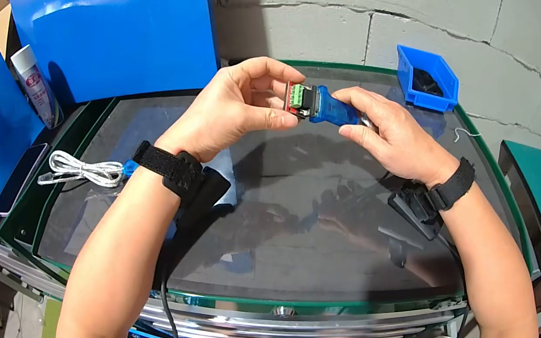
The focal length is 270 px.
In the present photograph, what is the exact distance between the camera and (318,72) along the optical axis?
0.521m

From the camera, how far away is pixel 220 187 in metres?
0.279

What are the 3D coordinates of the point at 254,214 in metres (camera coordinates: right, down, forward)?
(-0.018, 0.050, 0.291)

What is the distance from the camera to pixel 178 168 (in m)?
0.217

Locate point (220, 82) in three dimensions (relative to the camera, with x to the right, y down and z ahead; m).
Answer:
(-0.043, -0.077, 0.226)

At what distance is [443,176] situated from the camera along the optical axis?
0.713ft

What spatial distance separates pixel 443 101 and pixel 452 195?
283mm

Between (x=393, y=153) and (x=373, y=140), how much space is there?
0.026m

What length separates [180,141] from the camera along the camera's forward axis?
0.216m

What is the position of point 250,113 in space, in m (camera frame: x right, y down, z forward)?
(-0.017, -0.048, 0.227)

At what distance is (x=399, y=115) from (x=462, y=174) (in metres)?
0.085

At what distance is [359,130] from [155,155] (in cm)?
19.7

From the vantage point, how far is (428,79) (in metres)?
0.463

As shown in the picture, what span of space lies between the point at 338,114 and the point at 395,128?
6.0 centimetres

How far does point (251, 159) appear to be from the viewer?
0.359 meters

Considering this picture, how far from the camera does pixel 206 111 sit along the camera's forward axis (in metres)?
0.219

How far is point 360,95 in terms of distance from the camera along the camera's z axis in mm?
248
